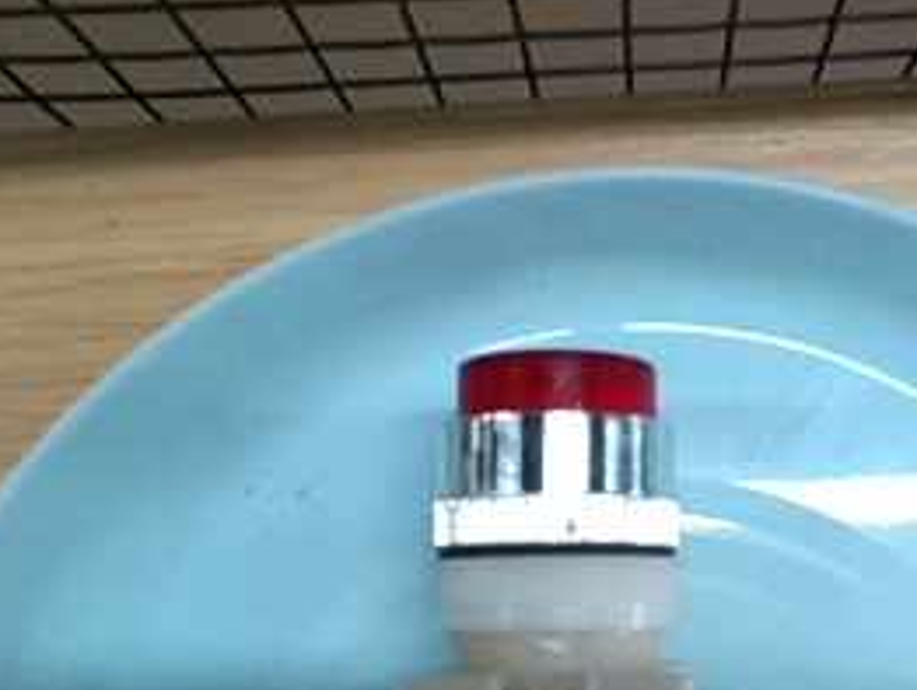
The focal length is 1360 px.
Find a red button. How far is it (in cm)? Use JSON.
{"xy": [523, 380], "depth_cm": 15.0}
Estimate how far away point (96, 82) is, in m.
0.173
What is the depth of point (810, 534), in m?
0.177
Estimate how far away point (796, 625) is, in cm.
17.6
